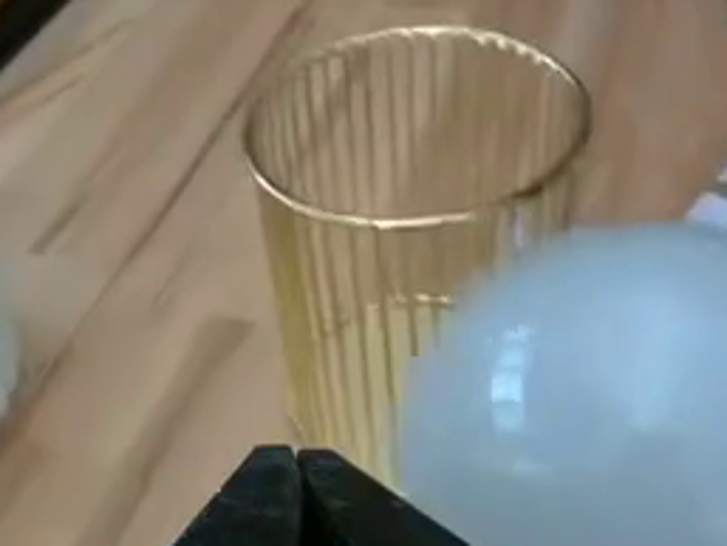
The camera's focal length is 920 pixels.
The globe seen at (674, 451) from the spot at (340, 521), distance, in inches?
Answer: 1.7 in
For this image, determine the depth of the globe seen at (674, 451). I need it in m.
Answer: 0.108 m
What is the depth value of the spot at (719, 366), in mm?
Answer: 110 mm
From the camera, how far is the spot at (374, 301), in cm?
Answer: 20.8 cm
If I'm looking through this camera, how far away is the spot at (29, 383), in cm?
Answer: 29.5 cm
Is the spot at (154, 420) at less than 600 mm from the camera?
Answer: yes
